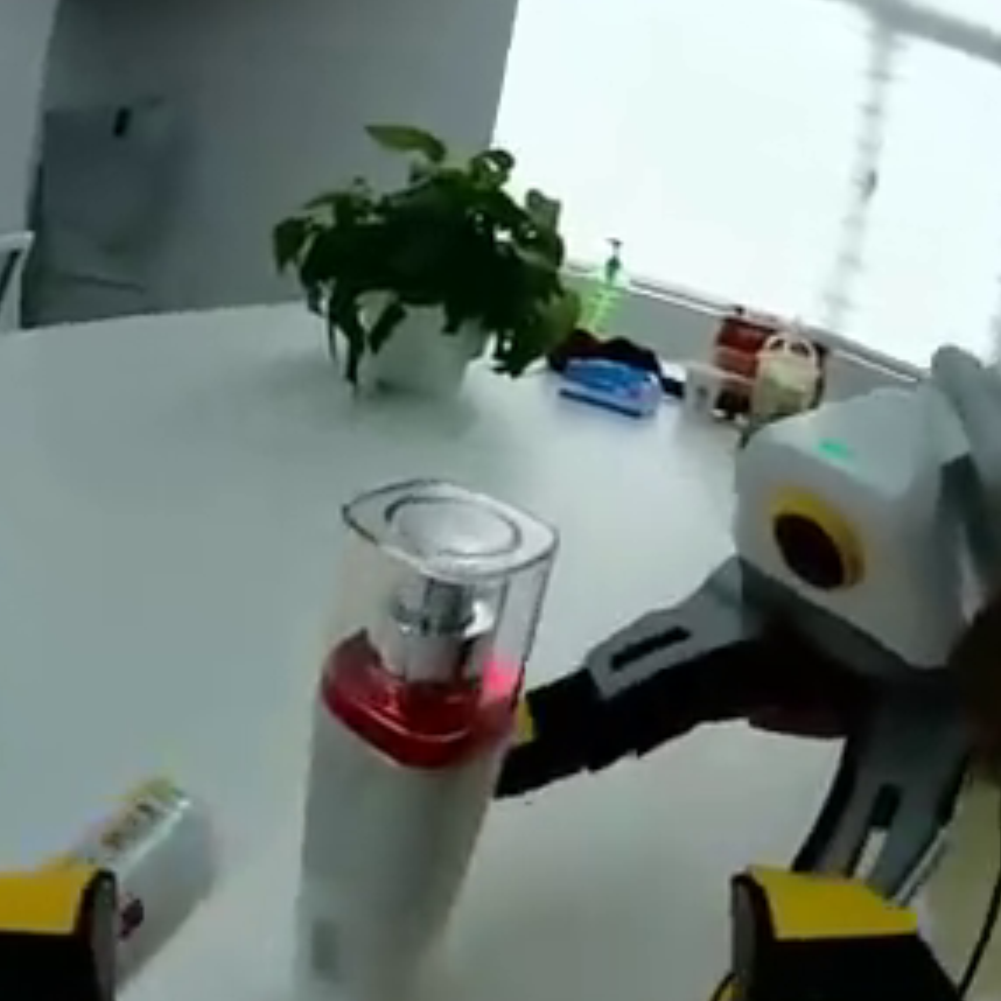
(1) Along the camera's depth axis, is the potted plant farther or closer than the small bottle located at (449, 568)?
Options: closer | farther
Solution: farther
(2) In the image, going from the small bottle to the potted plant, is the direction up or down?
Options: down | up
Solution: up
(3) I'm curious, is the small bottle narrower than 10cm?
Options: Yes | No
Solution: Yes
